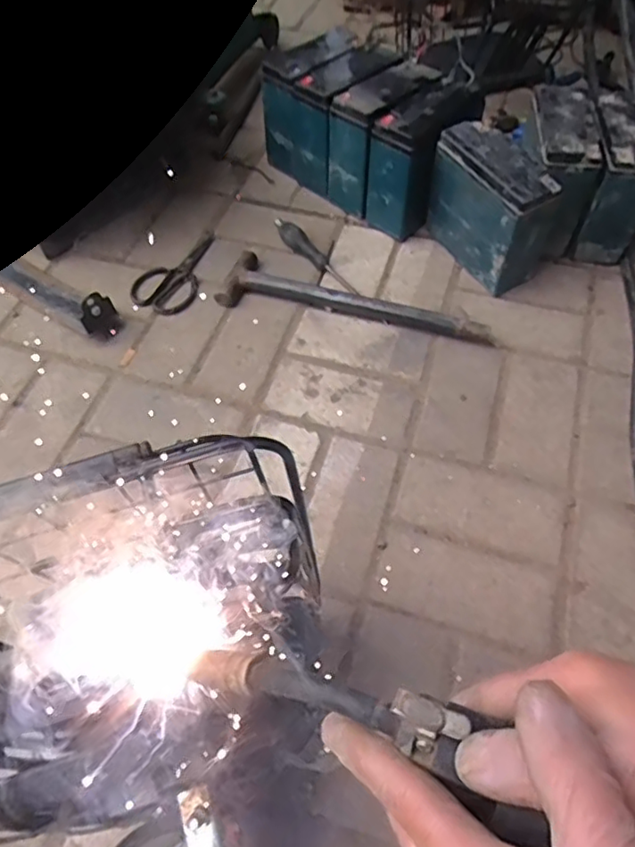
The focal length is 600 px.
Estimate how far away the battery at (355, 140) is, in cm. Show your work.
Edge pixels: (408, 60), (330, 202)
True span: about 25.2 cm
Apparent span = sqrt((408 - 330)^2 + (202 - 60)^2) = 162 px
Depth = focal length * true span / apparent span = 600 * 25.2 / 162 = 93.3 cm
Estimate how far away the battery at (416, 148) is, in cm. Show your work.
Edge pixels: (459, 82), (380, 231)
True span: about 25.2 cm
Apparent span = sqrt((459 - 380)^2 + (231 - 82)^2) = 169 px
Depth = focal length * true span / apparent span = 600 * 25.2 / 169 = 89.5 cm
